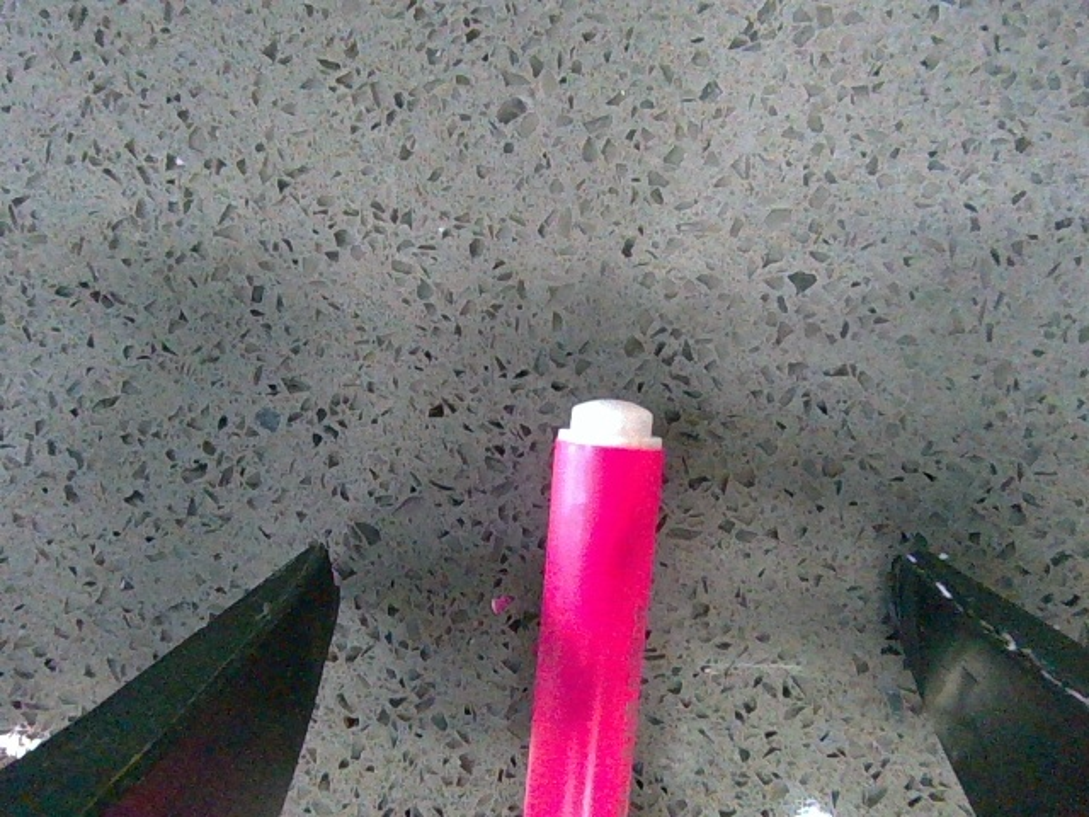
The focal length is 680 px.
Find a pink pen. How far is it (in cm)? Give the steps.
Position in the image: (606, 468)
Edge pixels: (543, 606), (645, 614)
Size in pixels = √((645 − 543)² + (614 − 606)²) = 102 px
Actual size ≈ 1.4 cm
Distance = focal length × actual size / size in pixels = 680 × 1.4 / 102 = 9.3 cm
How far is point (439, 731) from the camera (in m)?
0.105
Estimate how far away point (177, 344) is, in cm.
10.6
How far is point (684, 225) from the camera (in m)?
0.101
